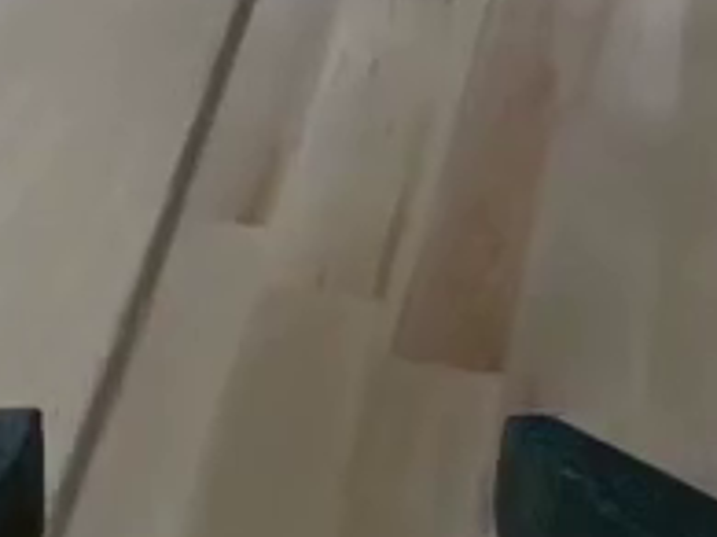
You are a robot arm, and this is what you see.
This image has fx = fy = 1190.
is the surface at (671, 516) more distant from the lens than the surface at (505, 329)
no
distance camera the surface at (277, 388)
The surface at (277, 388) sits about 40.1cm away.
Camera distance of the surface at (682, 373)?
The surface at (682, 373) sits about 39.5cm away.
Now find how far the surface at (682, 373) is from the surface at (277, 388).
Roughly 12.9cm.
Distance between the surface at (505, 329) and the surface at (384, 391) please
Best guess: 4.6cm.
